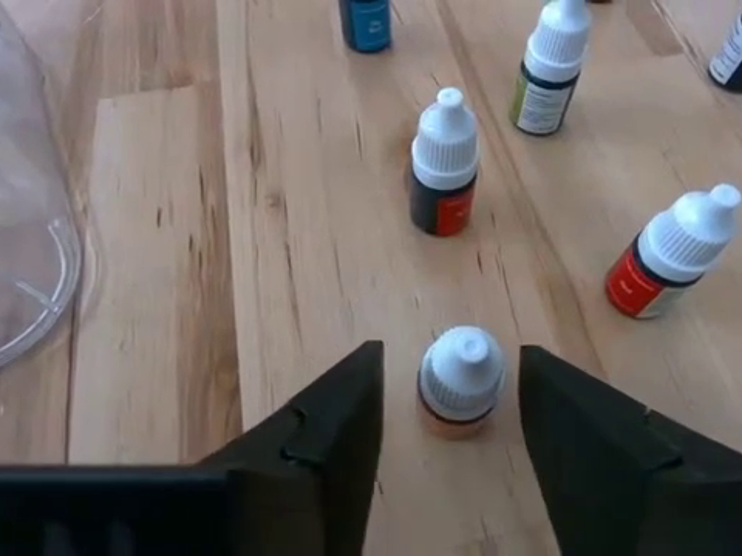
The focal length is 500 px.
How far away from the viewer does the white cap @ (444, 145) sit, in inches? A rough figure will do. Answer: approximately 5 inches
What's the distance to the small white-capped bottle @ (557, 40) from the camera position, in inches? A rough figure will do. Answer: approximately 6 inches
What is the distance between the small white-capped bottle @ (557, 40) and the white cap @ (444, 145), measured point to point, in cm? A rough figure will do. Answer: approximately 5 centimetres
